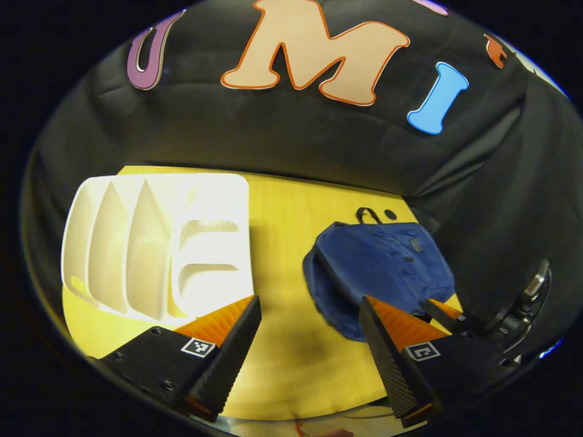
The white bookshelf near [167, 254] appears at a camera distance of 36 centimeters.
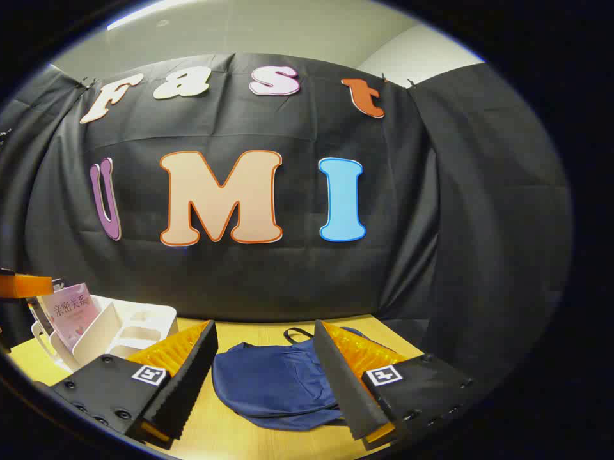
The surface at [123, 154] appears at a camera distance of 41 centimeters.
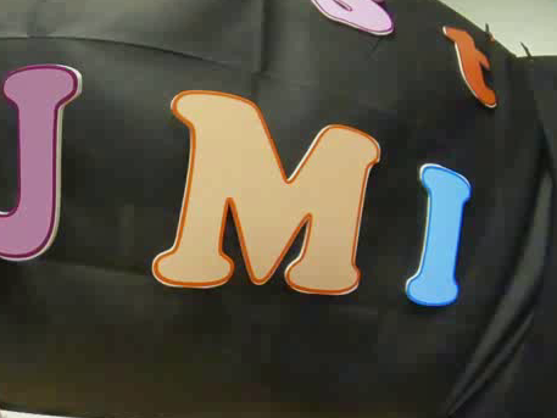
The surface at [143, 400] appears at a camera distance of 51 centimeters.
